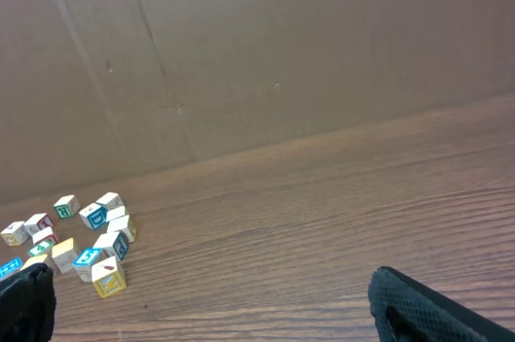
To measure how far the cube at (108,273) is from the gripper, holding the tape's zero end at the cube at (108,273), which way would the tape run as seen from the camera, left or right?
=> right
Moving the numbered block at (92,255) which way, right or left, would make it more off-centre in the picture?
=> left
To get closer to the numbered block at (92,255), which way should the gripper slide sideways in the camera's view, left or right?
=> left
